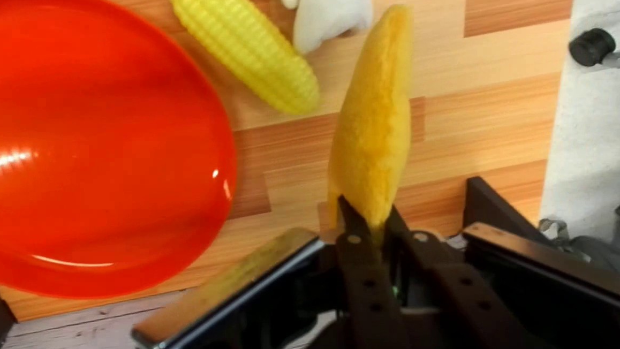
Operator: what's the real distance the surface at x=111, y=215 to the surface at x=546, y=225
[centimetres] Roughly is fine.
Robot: 103
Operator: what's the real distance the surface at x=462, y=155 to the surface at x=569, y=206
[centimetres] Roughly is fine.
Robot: 88
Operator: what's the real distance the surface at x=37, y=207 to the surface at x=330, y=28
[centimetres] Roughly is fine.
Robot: 21
